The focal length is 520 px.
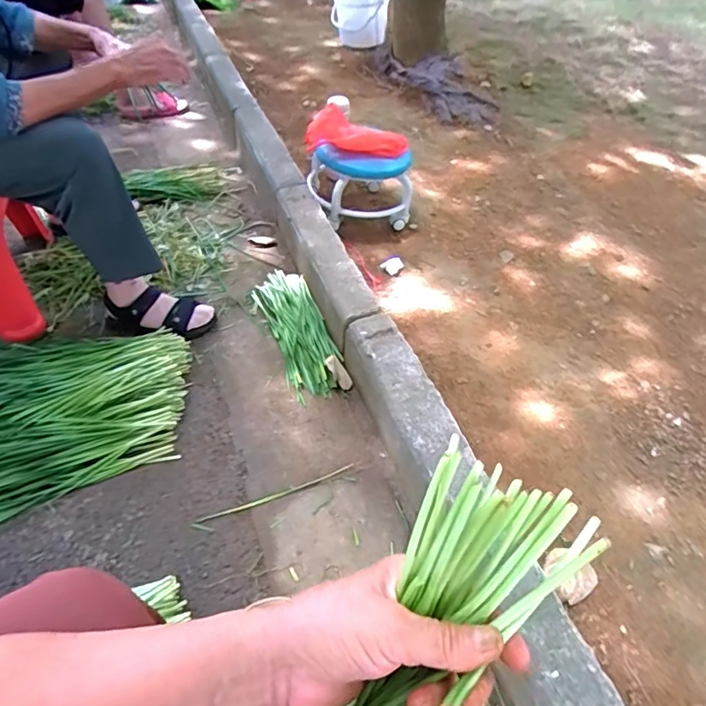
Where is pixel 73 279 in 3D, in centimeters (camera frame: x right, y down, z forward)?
(-65.3, -17.3, 120.4)

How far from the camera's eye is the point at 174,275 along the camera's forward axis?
1233mm

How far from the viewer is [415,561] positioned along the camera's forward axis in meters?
0.263

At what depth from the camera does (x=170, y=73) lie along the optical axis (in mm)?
844

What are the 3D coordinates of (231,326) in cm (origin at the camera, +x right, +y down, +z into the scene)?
(-27.2, -6.0, 115.3)

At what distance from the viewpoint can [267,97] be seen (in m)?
1.850

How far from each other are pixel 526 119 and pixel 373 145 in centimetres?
95.2

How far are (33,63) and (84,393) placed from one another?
72.9cm

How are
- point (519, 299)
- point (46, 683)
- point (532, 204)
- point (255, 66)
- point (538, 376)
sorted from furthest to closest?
point (255, 66) > point (532, 204) > point (519, 299) > point (538, 376) > point (46, 683)

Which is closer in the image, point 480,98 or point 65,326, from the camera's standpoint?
point 65,326

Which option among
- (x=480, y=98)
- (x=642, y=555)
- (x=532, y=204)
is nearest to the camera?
(x=642, y=555)

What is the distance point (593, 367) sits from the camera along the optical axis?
112.6cm

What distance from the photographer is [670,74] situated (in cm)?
223.8

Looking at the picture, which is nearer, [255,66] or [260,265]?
[260,265]

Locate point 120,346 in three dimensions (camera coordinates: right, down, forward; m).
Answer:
(-0.442, -0.012, 0.979)

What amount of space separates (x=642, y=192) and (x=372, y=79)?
1.038 m

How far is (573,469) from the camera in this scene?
94.5 cm

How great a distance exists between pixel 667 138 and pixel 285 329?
1.705 metres

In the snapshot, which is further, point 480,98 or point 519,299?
point 480,98

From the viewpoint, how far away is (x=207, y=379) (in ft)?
3.400

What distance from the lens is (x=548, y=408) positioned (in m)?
1.035

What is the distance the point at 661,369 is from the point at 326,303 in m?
0.742

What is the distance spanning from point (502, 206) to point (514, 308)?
0.448 meters
